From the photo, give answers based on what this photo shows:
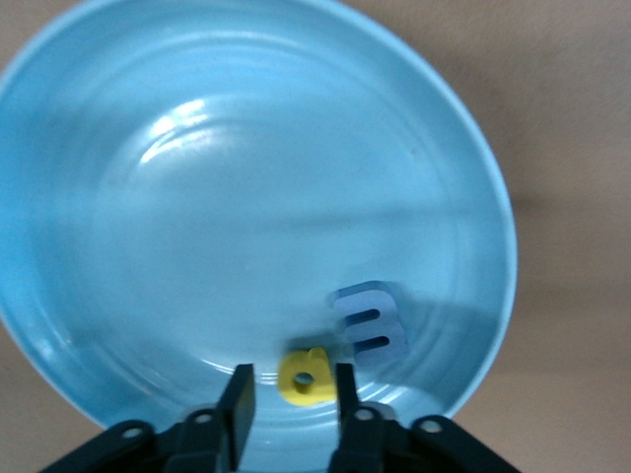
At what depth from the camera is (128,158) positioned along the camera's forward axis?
0.144 meters

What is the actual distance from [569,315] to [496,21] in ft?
0.381

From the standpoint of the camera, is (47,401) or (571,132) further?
(47,401)

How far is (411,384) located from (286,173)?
102mm

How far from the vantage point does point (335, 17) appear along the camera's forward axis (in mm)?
104

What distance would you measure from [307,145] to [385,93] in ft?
0.106

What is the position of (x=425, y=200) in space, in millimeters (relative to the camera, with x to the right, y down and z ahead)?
(38, -14, 135)

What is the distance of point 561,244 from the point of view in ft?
0.474

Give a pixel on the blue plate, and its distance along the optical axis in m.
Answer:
[247, 197], 0.146 m

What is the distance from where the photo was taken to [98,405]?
0.171 meters

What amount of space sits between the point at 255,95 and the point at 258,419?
0.145m

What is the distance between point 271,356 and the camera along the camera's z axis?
6.80 inches

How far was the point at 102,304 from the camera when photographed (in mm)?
169

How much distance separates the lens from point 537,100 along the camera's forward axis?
127mm

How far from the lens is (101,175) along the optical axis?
0.480ft

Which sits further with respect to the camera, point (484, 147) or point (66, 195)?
point (66, 195)

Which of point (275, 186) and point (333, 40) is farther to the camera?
point (275, 186)

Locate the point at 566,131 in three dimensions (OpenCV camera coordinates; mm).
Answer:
(85, -38, 130)
